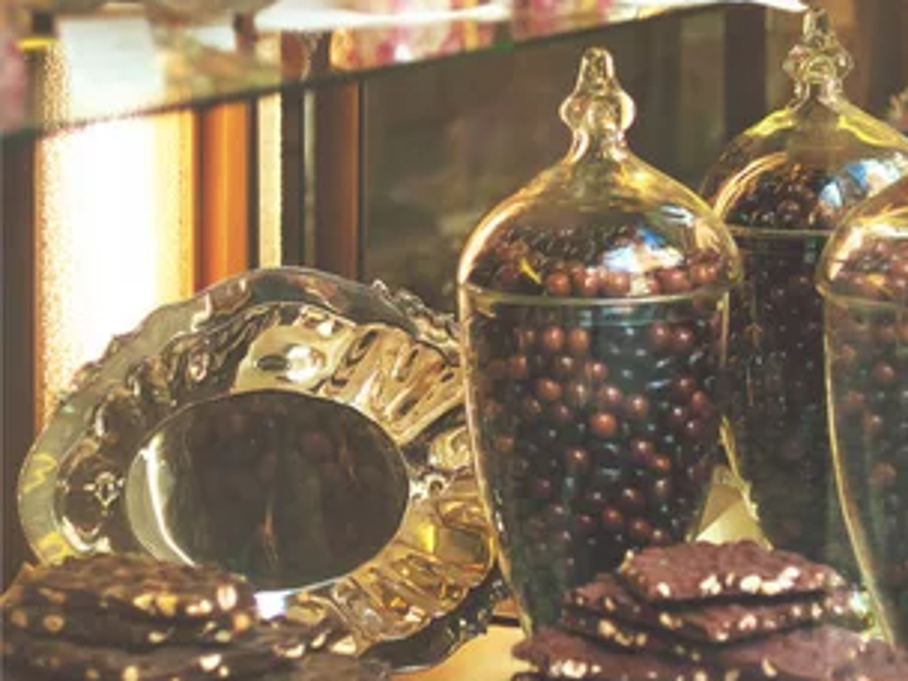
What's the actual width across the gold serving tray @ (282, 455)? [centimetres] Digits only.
24.3
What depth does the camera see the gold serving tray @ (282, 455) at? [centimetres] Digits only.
245.7
